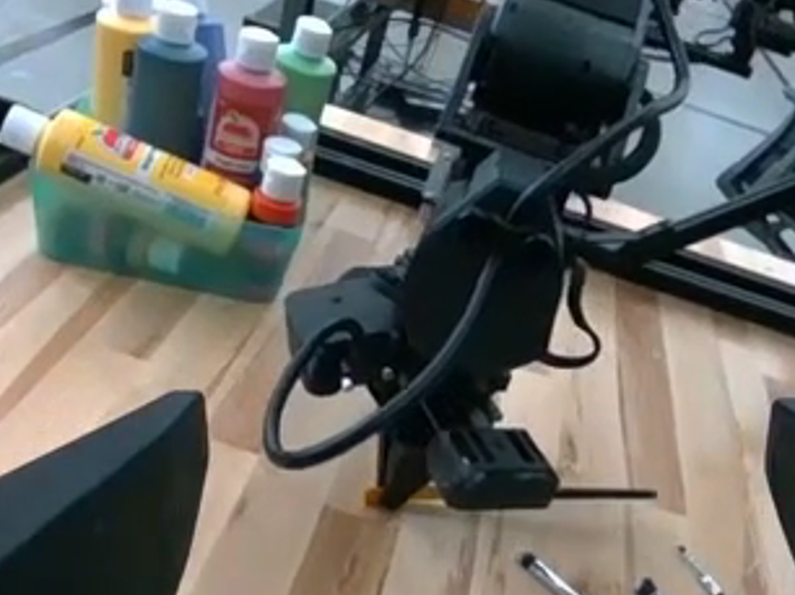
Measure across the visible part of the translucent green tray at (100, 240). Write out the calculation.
Actual span: about 16.9 cm
Opposite edges: (36, 213), (284, 269)
Apparent span = sqrt((284 - 36)^2 + (269 - 213)^2) = 254 px
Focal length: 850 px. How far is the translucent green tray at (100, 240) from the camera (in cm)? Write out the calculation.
Depth = focal length * actual span / apparent span = 850 * 16.9 / 254 = 56.6 cm
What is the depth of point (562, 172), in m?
0.328
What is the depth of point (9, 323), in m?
0.517
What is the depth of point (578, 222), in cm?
84.4
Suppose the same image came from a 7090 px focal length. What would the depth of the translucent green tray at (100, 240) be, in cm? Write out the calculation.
Depth = focal length * actual span / apparent span = 7090 * 16.9 / 254 = 471.7 cm
